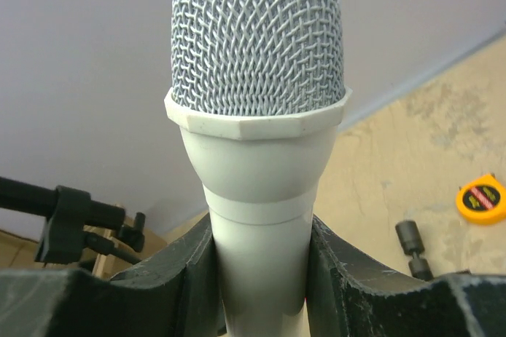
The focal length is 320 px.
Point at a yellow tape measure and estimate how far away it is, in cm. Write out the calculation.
Location: (486, 204)
Edges: (475, 180), (496, 221)
Size in the image = sqrt((496 - 475)^2 + (221 - 180)^2) = 46 px
Actual size: about 5.7 cm
Depth = focal length * actual size / size in the image = 320 * 5.7 / 46 = 39.7 cm
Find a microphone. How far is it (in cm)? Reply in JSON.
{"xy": [257, 98], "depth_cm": 7.2}
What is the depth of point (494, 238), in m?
0.371
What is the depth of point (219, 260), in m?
0.111
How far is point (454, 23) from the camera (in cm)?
54.7
